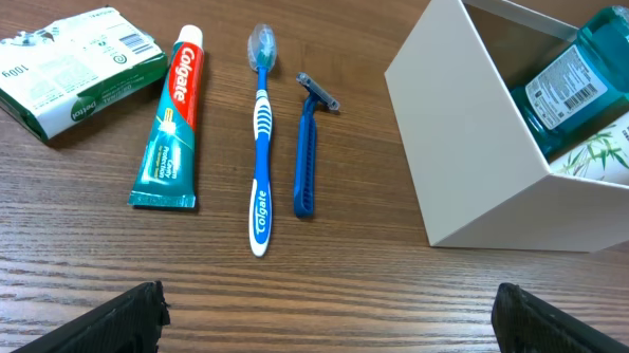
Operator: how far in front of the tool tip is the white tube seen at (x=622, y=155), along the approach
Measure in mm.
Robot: about 161mm
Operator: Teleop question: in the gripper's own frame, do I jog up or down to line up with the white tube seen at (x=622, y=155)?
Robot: down
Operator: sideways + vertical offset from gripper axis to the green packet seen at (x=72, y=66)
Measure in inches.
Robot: 6in left, 2in up
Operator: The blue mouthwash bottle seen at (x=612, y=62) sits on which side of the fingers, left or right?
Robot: right
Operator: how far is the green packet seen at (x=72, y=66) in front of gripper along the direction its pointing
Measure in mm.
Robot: about 127mm
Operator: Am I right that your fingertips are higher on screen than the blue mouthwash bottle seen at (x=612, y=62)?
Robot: nope
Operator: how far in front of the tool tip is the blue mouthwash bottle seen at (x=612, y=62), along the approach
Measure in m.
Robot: about 0.22m
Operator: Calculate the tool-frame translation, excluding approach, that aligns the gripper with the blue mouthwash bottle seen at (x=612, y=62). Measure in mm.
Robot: 231mm right, 35mm up
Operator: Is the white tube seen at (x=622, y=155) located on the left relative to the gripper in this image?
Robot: nope
